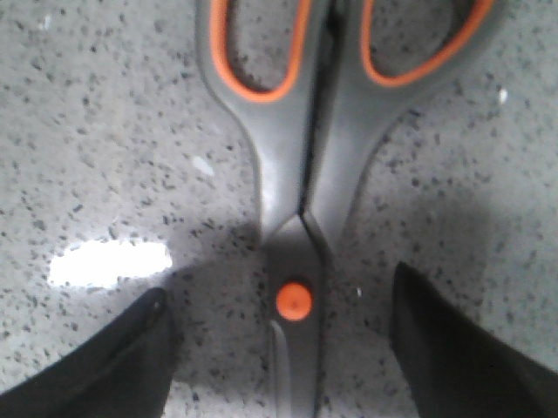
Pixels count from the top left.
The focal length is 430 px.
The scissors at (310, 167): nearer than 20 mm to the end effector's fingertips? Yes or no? No.
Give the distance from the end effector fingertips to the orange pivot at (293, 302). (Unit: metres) 0.005 m.
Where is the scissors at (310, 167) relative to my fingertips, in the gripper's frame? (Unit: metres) 0.006 m to the right, then 0.037 m up, then 0.017 m forward.
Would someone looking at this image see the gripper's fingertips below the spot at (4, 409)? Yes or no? No.
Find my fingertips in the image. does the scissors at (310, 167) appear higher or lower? Higher.
